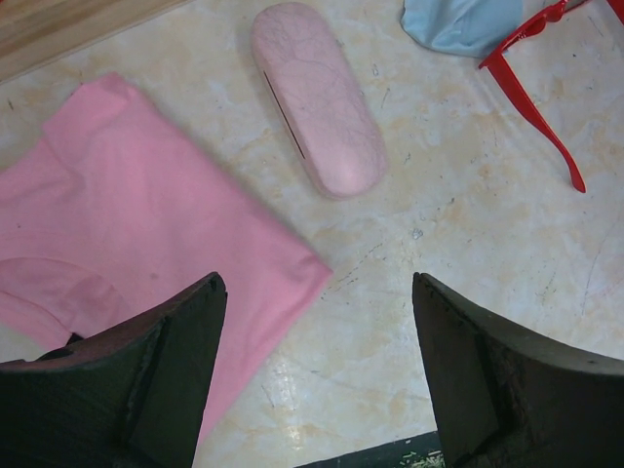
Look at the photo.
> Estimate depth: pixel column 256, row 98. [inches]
12.3 inches
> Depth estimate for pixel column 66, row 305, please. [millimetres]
268 millimetres
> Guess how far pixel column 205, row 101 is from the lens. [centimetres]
30.7 centimetres
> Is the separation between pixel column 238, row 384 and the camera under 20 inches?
yes
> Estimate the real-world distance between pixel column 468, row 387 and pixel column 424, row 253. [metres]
0.237 metres
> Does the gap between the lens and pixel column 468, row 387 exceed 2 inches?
yes
